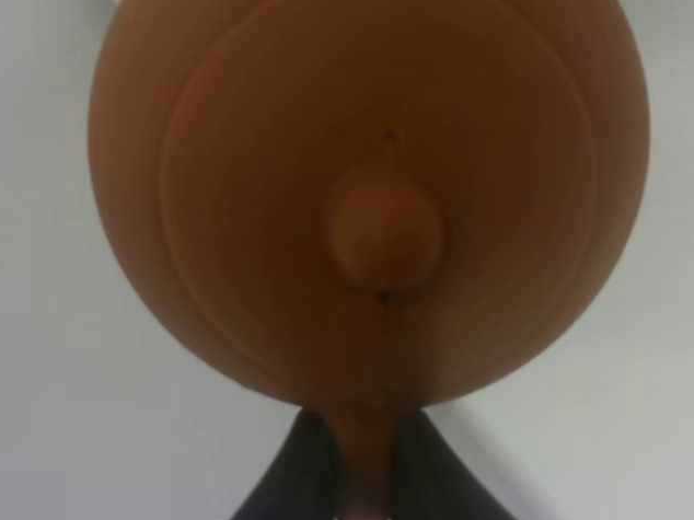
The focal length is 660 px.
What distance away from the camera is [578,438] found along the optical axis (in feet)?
1.246

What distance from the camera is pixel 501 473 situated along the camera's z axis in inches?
17.51

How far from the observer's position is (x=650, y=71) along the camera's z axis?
20.6 cm

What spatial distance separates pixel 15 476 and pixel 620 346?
29.2 centimetres

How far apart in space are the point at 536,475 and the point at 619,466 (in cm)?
5.8

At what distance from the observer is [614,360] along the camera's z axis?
12.46 inches

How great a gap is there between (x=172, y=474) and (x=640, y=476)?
26.4 centimetres

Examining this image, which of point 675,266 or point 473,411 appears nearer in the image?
point 675,266

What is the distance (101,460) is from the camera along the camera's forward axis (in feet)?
1.110

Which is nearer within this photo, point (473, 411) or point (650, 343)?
point (650, 343)

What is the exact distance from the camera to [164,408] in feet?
1.171

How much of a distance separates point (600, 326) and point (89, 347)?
24.4 cm

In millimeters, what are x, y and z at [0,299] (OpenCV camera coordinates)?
(-155, 18, 301)

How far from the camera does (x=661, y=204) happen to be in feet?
0.791

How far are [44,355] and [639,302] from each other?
0.889ft

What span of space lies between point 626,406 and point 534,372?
47 millimetres

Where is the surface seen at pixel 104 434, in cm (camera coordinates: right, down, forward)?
(-12.3, 8.8, 33.9)

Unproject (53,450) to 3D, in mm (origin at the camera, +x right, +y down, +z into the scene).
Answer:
(-142, 92, 325)

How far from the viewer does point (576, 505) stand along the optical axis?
43.1cm

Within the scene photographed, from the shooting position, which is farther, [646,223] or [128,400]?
[128,400]

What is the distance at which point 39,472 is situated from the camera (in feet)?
1.066
